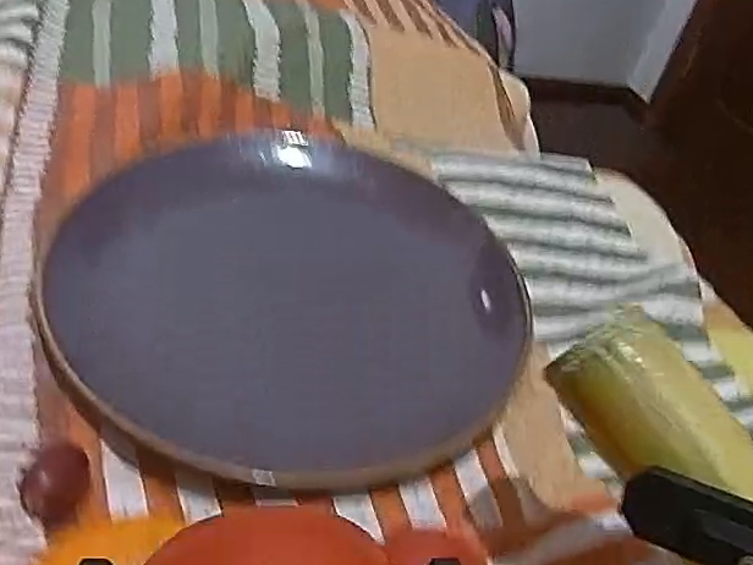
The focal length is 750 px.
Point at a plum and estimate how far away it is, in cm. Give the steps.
Location: (54, 476)
Edge pixels: (35, 519), (77, 445)
Size in the image = √((77 − 35)² + (519 − 445)²) = 85 px
Real size ≈ 2.7 cm
Depth = focal length × real size / size in the image = 750 × 2.7 / 85 = 23.8 cm
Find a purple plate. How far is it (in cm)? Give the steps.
Location: (274, 308)
Edge pixels: (58, 232), (512, 392)
Size in the image = √((512 − 58)² + (392 − 232)²) = 481 px
Real size ≈ 18.8 cm
Depth = focal length × real size / size in the image = 750 × 18.8 / 481 = 29.3 cm
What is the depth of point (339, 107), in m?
0.450
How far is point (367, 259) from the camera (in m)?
0.323
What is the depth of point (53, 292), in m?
0.271
